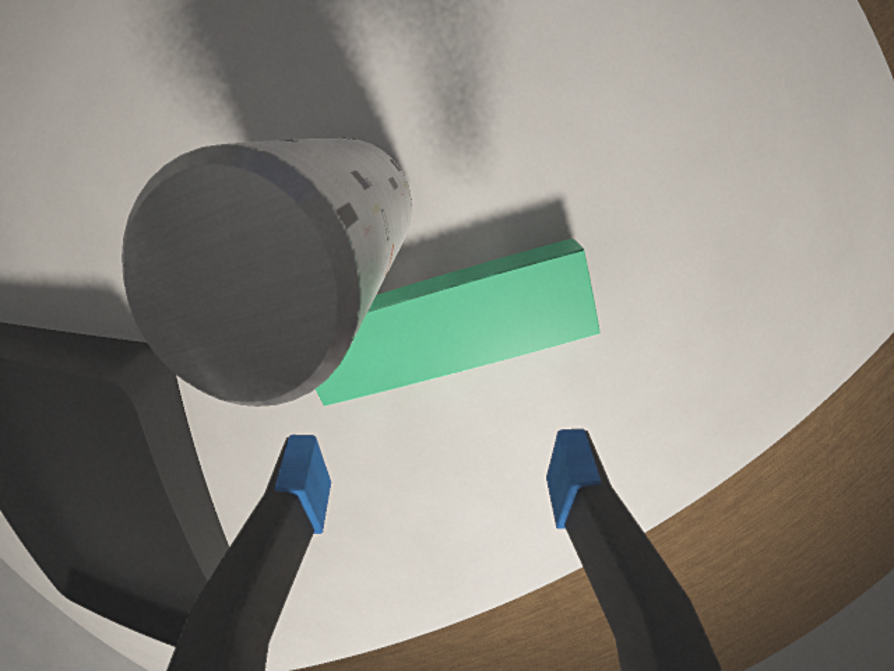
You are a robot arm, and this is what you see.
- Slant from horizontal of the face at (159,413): 90 deg
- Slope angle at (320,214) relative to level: 45 deg
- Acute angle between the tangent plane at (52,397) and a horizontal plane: 0 deg
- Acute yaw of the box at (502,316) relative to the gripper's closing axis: 17 deg
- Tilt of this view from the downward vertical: 25 deg
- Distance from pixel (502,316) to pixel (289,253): 12.7 centimeters
